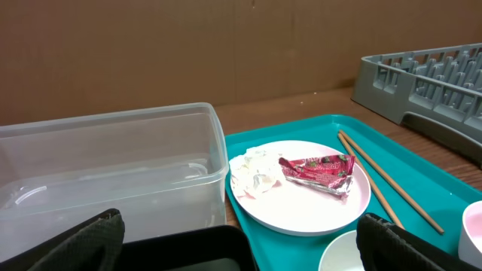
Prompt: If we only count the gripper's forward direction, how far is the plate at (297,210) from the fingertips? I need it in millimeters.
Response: About 165 mm, forward only.

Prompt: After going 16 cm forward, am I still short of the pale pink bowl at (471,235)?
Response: no

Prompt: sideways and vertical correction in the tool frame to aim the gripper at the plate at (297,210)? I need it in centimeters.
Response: Shift 7.0 cm right and 14.7 cm down.

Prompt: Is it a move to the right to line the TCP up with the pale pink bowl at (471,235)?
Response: yes

